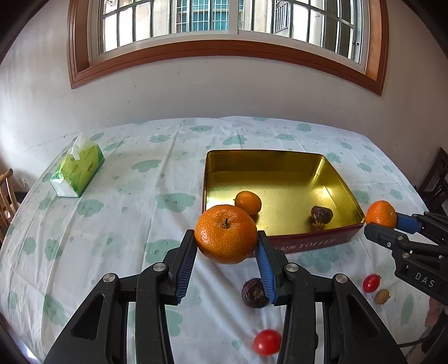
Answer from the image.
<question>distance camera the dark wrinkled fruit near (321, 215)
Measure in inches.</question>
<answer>9.1 in</answer>
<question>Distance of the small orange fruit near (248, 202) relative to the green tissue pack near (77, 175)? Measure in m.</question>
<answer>0.346 m</answer>
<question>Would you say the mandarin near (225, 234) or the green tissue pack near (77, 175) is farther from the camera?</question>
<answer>The green tissue pack</answer>
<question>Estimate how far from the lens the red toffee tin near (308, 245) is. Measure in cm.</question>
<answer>20.1 cm</answer>
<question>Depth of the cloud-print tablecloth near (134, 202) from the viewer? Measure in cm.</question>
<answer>27.2 cm</answer>
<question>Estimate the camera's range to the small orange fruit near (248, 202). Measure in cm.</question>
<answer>24.1 cm</answer>
